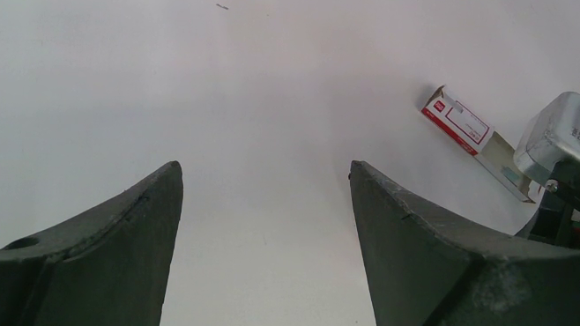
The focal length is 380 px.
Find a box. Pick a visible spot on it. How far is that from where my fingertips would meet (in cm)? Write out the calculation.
Where the fingertips would meet: at (266, 171), depth: about 14.9 cm
Box: at (475, 135), depth: about 37.0 cm
Ahead = object depth - fingertip depth = 37.0 - 14.9 = 22.1 cm
Right of the fingertips: about 20.1 cm
Down from the fingertips: about -1.0 cm
Distance = sqrt(ahead^2 + right^2 + down^2) = sqrt(22.1^2 + 20.1^2 + (-1.0)^2) = 29.9 cm
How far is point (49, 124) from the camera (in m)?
0.275
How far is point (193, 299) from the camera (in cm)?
25.1
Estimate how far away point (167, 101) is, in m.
0.310
